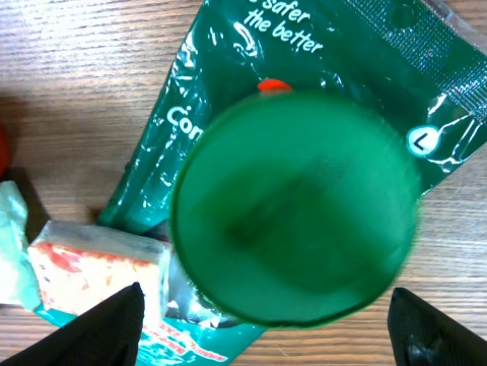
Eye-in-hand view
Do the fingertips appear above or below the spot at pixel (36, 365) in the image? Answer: above
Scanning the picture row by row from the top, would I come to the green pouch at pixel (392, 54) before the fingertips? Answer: yes
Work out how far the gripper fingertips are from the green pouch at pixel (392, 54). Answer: 0.113 m
